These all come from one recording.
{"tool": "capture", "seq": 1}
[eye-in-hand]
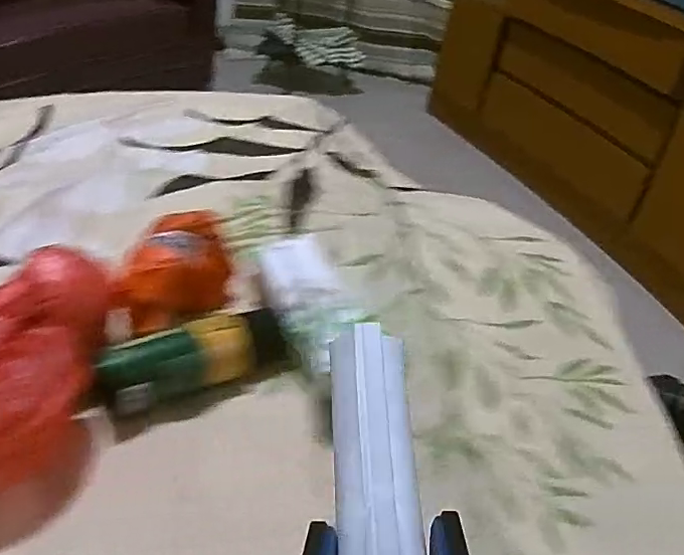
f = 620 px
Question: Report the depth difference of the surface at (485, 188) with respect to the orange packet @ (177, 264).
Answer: 157.0cm

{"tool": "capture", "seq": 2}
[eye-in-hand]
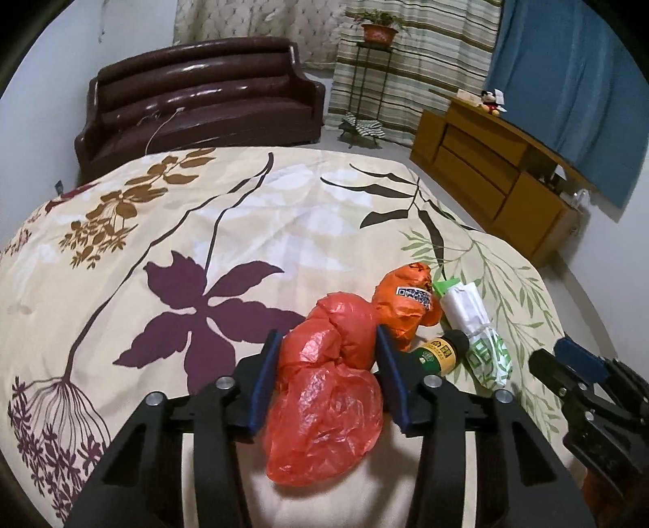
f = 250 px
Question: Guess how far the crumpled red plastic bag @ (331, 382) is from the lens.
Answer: 8.9cm

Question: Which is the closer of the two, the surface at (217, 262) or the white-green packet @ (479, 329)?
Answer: The white-green packet @ (479, 329)

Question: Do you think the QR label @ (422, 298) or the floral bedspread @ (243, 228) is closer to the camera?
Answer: The QR label

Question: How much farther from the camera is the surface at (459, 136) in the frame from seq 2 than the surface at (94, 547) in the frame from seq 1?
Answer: 117.6cm

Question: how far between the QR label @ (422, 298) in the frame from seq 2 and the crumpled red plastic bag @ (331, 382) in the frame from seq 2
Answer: 7.1cm

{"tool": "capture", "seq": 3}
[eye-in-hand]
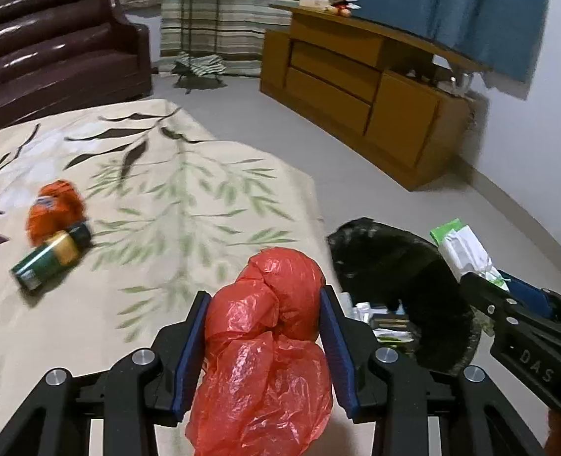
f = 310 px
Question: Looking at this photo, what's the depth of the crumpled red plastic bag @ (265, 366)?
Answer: 8.8cm

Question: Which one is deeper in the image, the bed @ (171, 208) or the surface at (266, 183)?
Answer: The surface at (266, 183)

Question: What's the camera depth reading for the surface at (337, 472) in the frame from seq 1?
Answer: 12.6cm

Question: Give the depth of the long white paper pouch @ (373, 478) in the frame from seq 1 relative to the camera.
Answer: 12.1cm

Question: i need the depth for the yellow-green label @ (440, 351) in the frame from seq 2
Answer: 12.3cm

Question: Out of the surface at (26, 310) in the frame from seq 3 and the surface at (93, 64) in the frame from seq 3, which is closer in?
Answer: The surface at (26, 310) in the frame from seq 3

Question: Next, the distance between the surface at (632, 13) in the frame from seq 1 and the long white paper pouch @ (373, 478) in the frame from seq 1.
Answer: 157.0cm

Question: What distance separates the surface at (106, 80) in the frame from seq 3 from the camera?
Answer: 152.9cm

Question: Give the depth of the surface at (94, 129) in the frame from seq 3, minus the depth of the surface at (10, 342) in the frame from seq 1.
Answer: 18.1cm

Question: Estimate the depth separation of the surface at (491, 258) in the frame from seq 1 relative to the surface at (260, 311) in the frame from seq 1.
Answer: 8.4cm

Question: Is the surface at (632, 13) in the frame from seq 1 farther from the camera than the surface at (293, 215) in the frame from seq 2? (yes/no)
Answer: Yes

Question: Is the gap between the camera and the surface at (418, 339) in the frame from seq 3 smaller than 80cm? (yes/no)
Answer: Yes

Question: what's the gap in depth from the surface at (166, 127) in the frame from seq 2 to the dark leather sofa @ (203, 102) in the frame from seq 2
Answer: 26.7cm

